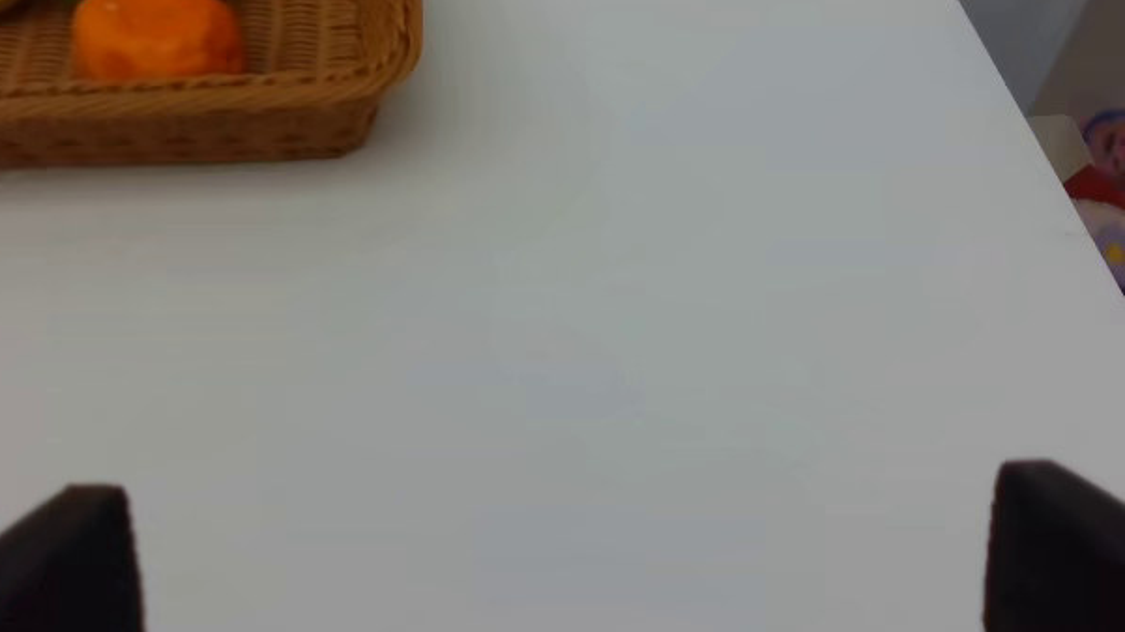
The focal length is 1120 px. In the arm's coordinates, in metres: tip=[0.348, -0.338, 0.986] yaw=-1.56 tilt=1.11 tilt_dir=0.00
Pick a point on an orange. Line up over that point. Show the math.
Orange: at (148, 21)
Going straight down, the gripper lands: below the image
Gap right in the image ≈ -0.166 m
Gap up in the image ≈ 0.351 m
Image right, in the arm's axes = (cos(yaw), sin(yaw)) = (cos(-1.56), sin(-1.56)) = (0.011, -1.000)
Image up, in the arm's axes = (-sin(yaw), cos(yaw)) = (1.000, 0.011)
Move = gap right * image right + gap up * image up = -0.166 * (0.011, -1.000) + 0.351 * (1.000, 0.011) = (0.349, 0.170) m
New position = tip + move = (0.348, -0.338) + (0.349, 0.170) = (0.697, -0.168) m
Distance to move = sqrt(0.349^2 + 0.170^2) = 0.388 m
Lined up to begin with (within 0.02 m)? 0.388 >= 0.02, so no
